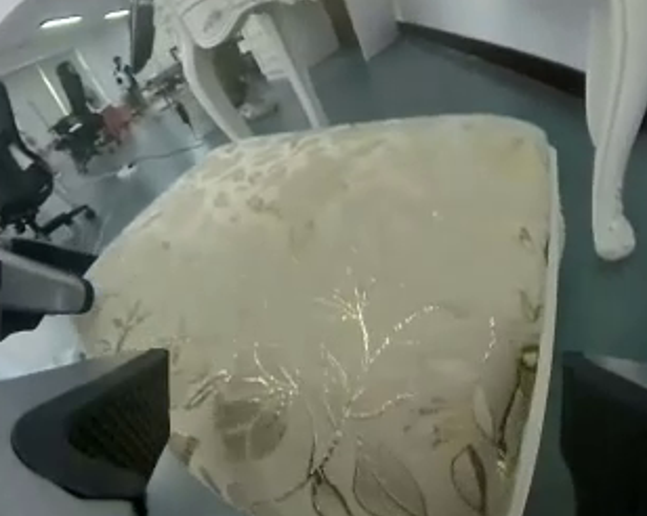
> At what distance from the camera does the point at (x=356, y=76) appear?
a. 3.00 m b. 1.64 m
b
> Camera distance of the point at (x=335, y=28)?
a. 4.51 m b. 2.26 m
b
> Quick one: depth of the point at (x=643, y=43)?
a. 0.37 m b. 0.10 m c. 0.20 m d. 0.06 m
c
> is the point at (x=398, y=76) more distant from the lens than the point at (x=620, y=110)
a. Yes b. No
a
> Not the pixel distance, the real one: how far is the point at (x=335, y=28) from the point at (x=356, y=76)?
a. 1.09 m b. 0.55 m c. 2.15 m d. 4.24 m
a
